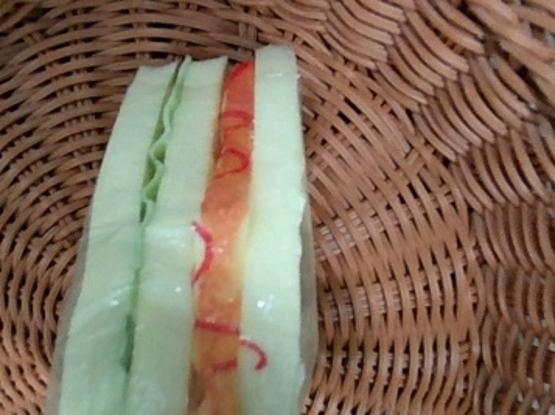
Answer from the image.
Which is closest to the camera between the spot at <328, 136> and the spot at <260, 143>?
The spot at <260, 143>
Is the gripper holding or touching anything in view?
no gripper visible
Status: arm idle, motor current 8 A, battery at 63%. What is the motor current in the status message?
The motor current is 8 A.
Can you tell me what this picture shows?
A wrapped sandwich, apparently a toy, with green and orange-red fillings lies in a brown wicker basket.
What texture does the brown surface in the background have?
woven wicker
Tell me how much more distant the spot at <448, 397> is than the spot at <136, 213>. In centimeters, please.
6.8 centimeters
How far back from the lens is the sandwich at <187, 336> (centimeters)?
12.7 centimeters
